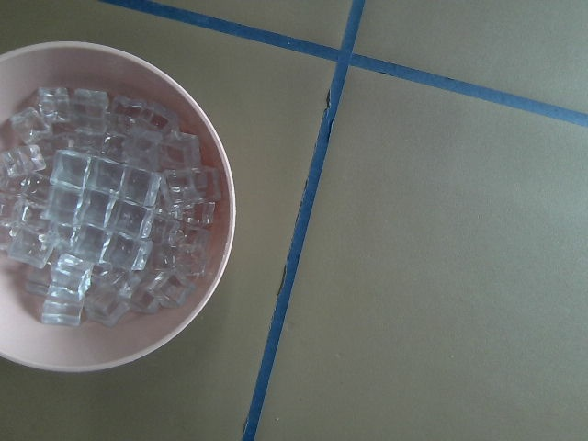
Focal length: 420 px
What's the minimum gripper opening that fits around the ice seen at (29, 126)? Tell me briefly. 2.0cm or so.
How far off is the ice seen at (29, 126) from whoever took this picture? Tell me briefly. Around 30.0cm.
